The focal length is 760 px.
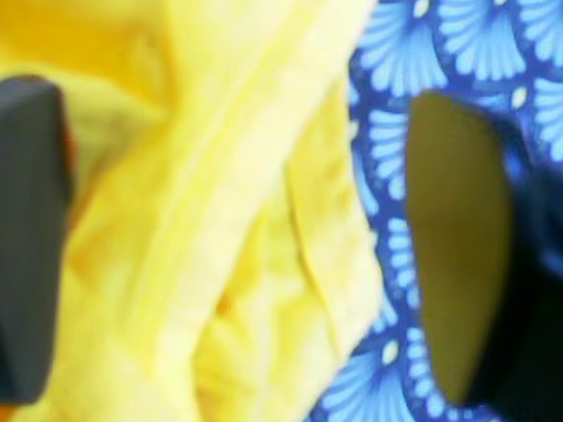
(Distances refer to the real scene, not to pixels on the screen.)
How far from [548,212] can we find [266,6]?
0.267ft

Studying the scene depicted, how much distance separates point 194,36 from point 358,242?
6.5cm

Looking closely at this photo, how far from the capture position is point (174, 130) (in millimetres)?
140

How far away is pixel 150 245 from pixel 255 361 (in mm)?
33

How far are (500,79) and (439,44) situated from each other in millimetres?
21

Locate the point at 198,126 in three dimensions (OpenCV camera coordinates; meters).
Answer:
(-0.016, -0.016, 0.141)

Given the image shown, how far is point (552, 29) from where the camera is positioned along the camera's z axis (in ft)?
0.722

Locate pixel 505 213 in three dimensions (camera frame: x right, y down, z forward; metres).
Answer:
(0.024, 0.000, 0.084)

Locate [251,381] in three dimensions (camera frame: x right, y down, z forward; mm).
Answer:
(-6, 33, 149)

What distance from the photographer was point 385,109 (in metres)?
0.198

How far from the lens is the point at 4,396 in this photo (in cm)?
9.2

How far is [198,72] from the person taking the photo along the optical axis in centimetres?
14.1

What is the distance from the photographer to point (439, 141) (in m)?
0.104

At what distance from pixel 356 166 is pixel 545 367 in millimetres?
114

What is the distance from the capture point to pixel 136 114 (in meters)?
0.135

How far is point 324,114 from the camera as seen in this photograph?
0.567 feet

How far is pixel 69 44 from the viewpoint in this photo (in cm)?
13.1
